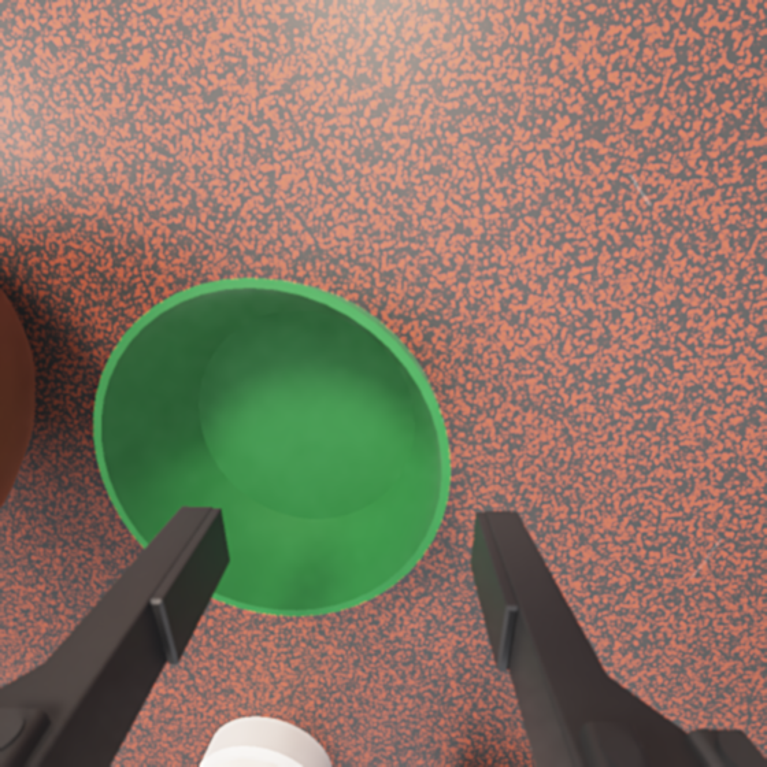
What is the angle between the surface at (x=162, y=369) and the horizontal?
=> 77°.
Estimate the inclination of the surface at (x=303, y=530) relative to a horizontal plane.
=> 66°.
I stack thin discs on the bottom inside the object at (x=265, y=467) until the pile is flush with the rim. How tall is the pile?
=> 48 millimeters.
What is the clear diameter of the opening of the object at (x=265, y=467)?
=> 131 millimeters.
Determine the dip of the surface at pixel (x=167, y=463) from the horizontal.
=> 76°.
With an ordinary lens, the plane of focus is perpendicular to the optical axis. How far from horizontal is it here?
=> 16°.
